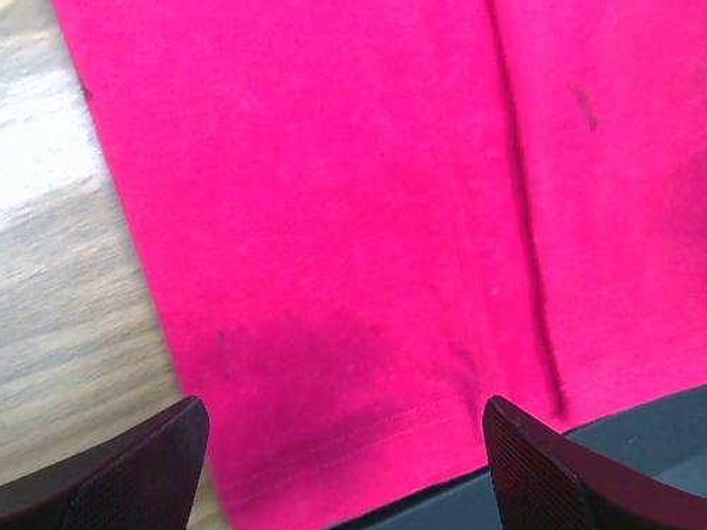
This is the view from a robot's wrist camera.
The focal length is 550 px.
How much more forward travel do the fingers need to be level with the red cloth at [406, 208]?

67 millimetres

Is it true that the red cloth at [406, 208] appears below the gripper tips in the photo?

No

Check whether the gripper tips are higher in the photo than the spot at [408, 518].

Yes

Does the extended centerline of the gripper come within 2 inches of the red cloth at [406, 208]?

Yes

